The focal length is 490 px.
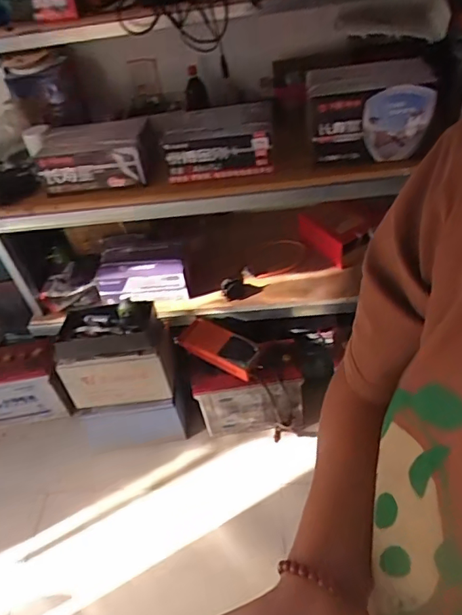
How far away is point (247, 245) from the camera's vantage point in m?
1.922

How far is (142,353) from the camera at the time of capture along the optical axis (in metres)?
1.482

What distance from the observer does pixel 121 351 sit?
1.465 m

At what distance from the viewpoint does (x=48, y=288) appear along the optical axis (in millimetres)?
1794

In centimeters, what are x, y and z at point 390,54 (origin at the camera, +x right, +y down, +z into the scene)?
(38.7, -61.4, 118.6)

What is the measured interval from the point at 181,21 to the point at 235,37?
0.142 metres

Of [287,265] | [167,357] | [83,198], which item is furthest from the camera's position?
[287,265]

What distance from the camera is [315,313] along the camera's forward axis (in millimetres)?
1652

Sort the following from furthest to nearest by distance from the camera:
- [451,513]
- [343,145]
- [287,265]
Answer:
1. [287,265]
2. [343,145]
3. [451,513]

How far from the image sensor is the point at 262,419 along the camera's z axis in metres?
1.623

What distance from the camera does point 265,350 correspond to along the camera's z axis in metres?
1.586

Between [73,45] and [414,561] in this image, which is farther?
[73,45]

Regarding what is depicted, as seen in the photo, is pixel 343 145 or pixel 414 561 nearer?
pixel 414 561

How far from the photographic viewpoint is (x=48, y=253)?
186.0 cm

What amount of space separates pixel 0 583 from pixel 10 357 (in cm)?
69.7

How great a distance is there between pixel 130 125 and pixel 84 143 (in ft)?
0.481

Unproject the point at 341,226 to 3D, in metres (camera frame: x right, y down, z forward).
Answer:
(0.373, -0.274, 1.649)

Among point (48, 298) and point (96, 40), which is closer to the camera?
point (96, 40)

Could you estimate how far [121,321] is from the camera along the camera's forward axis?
1482 mm

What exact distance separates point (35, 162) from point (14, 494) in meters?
1.214

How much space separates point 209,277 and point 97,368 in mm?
606

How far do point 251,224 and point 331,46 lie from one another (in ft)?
2.385

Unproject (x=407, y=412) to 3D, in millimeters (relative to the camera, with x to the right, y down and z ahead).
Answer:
(113, 67, 313)
